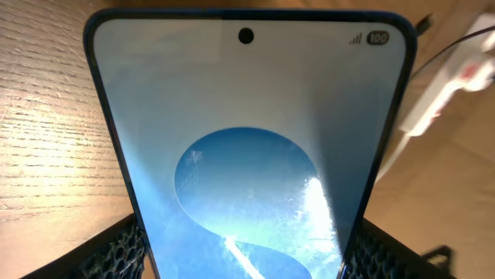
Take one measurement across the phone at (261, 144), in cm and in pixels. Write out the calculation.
Real size ~ 7.6 cm
Endpoints: (114, 143), (384, 145)
Size in pixels = sqrt((384 - 114)**2 + (145 - 143)**2) = 270 px
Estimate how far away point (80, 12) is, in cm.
12.3
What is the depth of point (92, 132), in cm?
15.8
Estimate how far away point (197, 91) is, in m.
0.064
